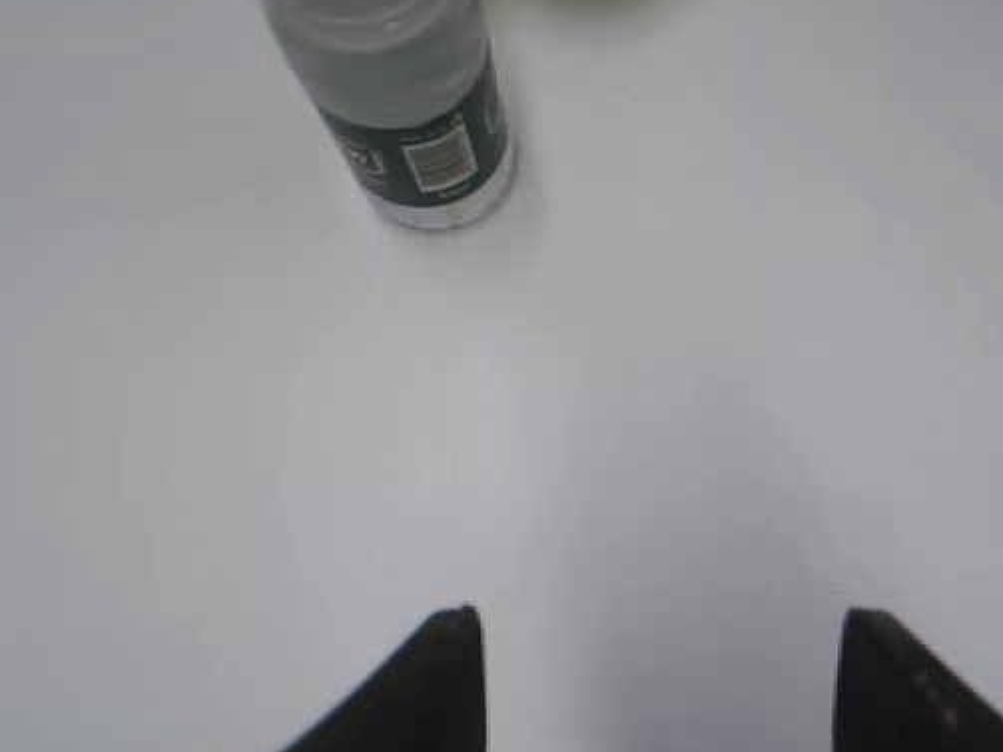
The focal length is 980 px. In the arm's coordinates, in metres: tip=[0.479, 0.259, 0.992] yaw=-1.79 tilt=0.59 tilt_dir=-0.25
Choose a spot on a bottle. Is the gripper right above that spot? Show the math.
Bottle: at (387, 52)
Spot straight below the gripper: (636, 664)
Error right in the picture ≈ -0.072 m
Error up in the picture ≈ 0.165 m
Picture right, in the arm's axes = (cos(yaw), sin(yaw)) = (cos(-1.79), sin(-1.79)) = (-0.217, -0.976)
Picture up, in the arm's axes = (-sin(yaw), cos(yaw)) = (0.976, -0.217)
Move = error right × picture right + error up × picture up = -0.072 × (-0.217, -0.976) + 0.165 × (0.976, -0.217) = (0.177, 0.034) m
Goal = tip + move = (0.479, 0.259) + (0.177, 0.034) = (0.656, 0.293) m
Length of the move = √(0.177² + 0.034²) = 0.180 m
Lined up (within 0.02 m)? 0.180 ≥ 0.02, so no
